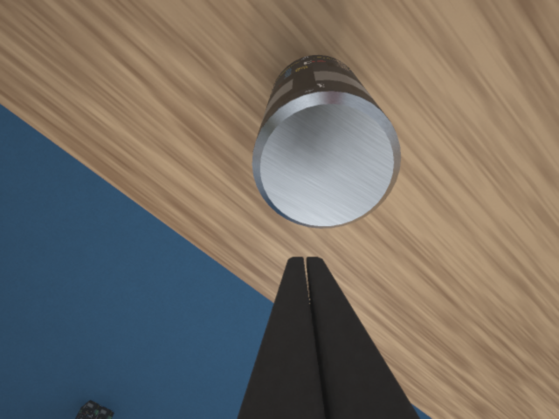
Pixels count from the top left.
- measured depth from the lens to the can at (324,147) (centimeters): 14.9
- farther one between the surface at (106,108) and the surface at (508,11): surface at (106,108)
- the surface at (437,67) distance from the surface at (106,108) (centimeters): 24.3
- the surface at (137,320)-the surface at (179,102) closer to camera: surface at (179,102)
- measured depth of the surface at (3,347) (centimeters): 161.8
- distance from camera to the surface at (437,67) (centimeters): 24.4
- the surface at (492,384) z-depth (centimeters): 41.4
